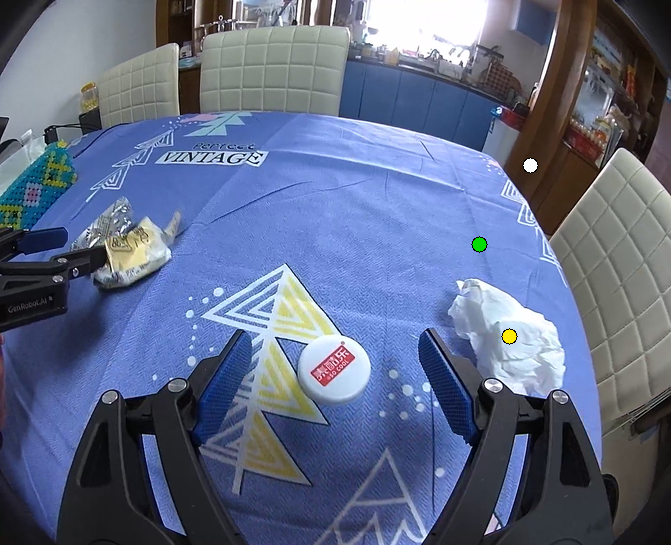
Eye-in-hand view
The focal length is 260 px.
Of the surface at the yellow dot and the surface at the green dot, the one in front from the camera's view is the surface at the yellow dot.
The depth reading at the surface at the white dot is 129.6 centimetres.
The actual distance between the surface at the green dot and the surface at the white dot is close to 175.4 centimetres.
